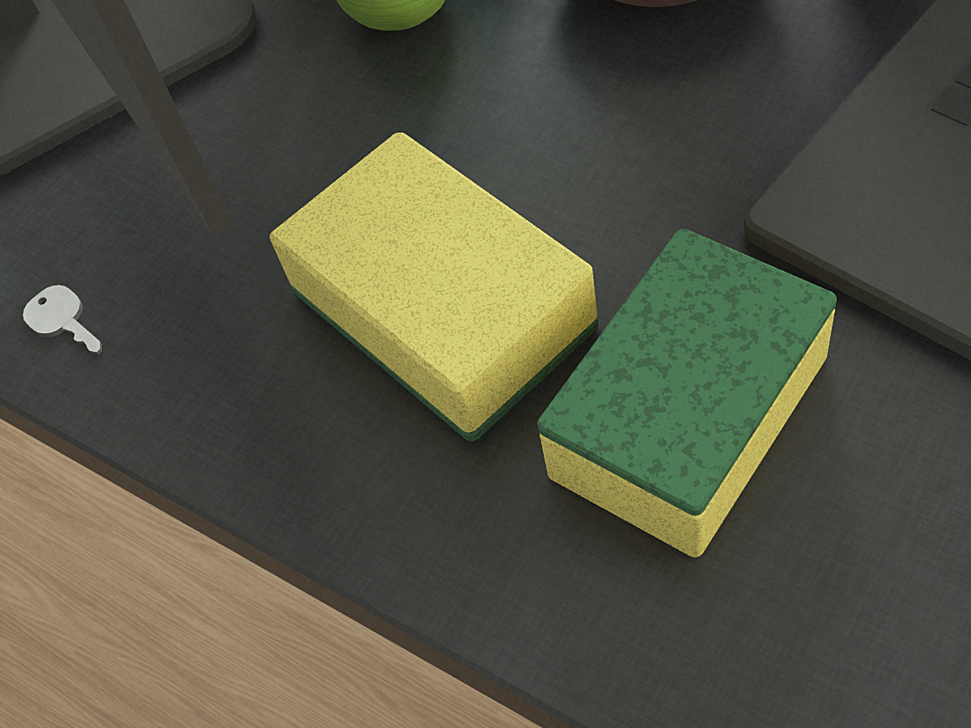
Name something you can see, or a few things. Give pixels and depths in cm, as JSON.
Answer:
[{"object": "sponge", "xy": [438, 283], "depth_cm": 46.8}]

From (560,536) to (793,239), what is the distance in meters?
0.151

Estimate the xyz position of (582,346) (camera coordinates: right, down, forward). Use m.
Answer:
(0.038, -0.007, 0.491)

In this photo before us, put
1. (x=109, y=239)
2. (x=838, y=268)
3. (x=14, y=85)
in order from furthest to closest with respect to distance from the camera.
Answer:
(x=14, y=85) > (x=109, y=239) > (x=838, y=268)

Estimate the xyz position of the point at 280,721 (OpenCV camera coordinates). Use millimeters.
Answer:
(-195, 339, 1188)

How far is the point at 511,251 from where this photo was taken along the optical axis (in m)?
0.471

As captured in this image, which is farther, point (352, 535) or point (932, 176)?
point (932, 176)

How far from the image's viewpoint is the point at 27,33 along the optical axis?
622 millimetres

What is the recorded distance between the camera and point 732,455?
41.2 cm

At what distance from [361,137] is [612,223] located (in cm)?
12.6

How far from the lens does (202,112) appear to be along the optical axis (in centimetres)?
59.0

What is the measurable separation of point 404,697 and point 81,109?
74.7cm

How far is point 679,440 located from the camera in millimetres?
418

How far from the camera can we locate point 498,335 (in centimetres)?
45.2

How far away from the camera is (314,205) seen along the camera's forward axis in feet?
1.629

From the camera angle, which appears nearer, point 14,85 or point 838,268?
point 838,268

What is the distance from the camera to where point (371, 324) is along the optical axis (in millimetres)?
464
